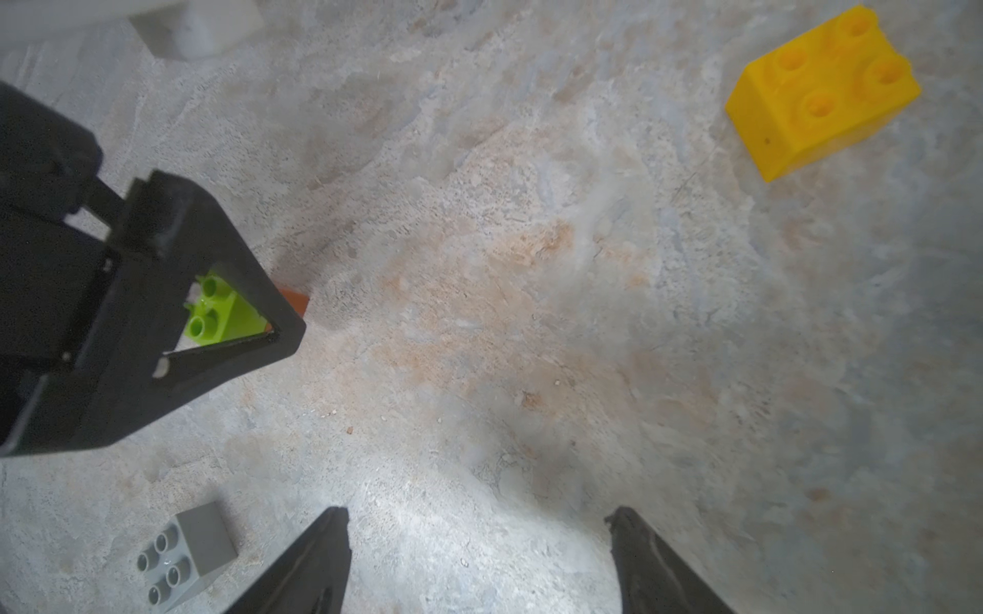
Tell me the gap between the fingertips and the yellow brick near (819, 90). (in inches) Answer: approximately 6.1in
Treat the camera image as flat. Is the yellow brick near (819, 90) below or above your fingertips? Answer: above
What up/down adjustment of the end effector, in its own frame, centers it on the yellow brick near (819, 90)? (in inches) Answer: up 3.9in
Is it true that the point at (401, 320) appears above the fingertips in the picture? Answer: yes
